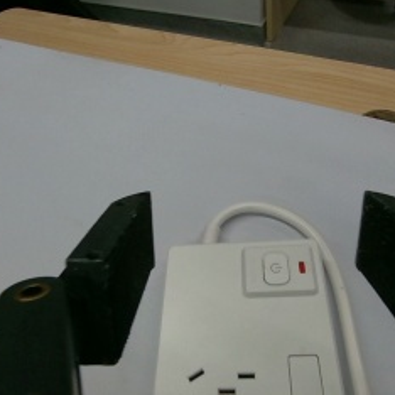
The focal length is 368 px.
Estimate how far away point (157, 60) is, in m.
0.413
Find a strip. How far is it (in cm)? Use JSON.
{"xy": [238, 336], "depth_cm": 17.8}
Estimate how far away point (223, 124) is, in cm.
30.7
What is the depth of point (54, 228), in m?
0.259
